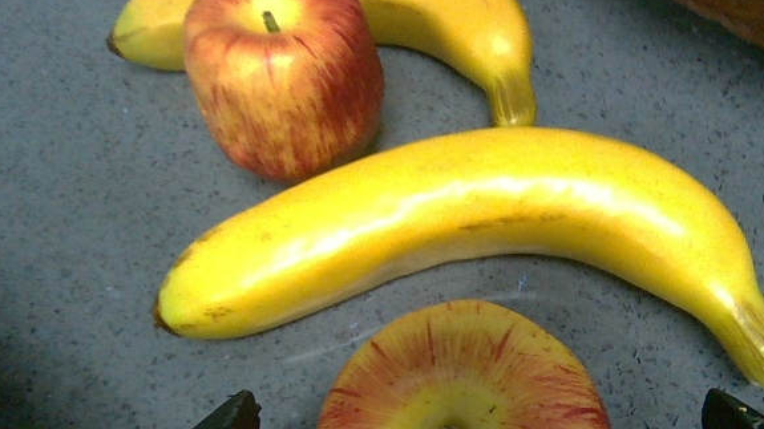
**Question:** For the banana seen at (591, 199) to be kept by the crop, which half of the frame should be trimmed off, left or right? Format: JSON
**Answer:** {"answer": "left"}

**Question:** If the banana were moved to the opposite side of the gripper, would it then be to the left of the gripper from the camera's view? Format: JSON
**Answer:** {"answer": "yes"}

